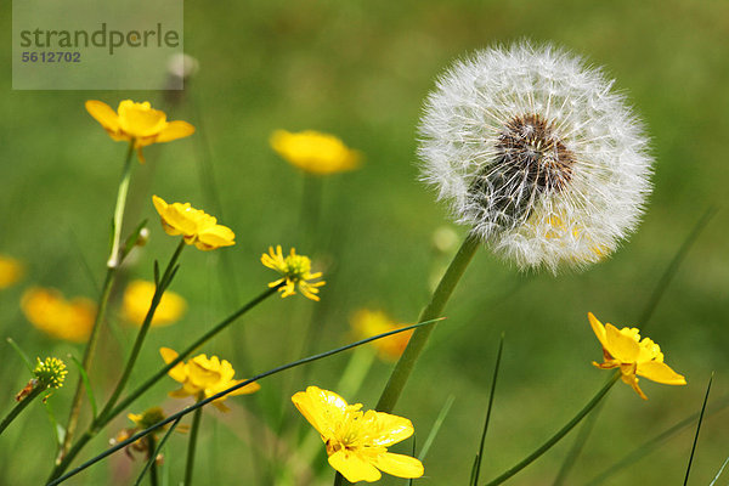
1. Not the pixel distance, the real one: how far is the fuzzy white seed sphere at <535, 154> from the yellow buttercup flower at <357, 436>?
about 2.8 inches
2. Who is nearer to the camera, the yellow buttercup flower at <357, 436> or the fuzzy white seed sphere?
the yellow buttercup flower
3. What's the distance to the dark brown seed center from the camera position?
about 9.1 inches
